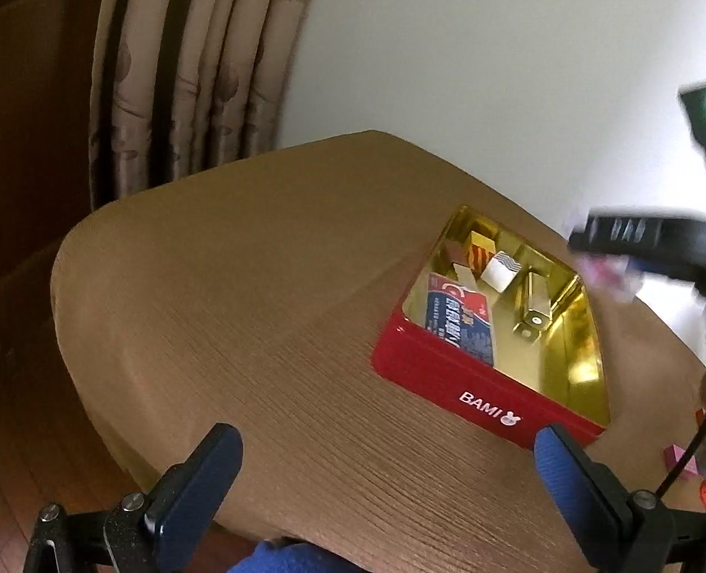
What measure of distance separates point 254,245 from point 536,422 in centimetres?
26.7

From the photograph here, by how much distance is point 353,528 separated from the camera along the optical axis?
15.2 cm

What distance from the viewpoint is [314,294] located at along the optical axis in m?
0.274

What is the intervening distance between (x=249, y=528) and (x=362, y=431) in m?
0.091

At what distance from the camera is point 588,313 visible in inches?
11.32

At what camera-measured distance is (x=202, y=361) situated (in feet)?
0.673

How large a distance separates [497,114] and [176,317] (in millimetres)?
578

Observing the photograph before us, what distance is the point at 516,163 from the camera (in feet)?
1.772

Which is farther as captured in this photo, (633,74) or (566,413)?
(633,74)

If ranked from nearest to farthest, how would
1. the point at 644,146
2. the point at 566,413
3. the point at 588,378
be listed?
1. the point at 566,413
2. the point at 588,378
3. the point at 644,146

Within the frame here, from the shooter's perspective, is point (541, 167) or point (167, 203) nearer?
point (167, 203)

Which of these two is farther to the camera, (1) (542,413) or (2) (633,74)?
(2) (633,74)

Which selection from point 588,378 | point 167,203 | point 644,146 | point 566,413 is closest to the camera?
point 566,413

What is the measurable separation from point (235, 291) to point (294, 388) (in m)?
0.093

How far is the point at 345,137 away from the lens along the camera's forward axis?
1.894ft

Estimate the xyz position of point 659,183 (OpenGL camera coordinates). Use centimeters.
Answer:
(49.6, 19.2, -38.7)

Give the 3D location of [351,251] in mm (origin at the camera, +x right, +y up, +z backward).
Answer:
(-2, 34, -329)

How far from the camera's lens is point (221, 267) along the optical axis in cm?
27.1

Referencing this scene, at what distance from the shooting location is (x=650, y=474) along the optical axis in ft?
0.677

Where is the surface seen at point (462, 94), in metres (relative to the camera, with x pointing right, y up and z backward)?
(0.186, 0.357, -0.539)

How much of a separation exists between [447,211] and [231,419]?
1.249 ft

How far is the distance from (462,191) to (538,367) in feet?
1.109

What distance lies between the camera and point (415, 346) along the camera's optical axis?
0.674ft
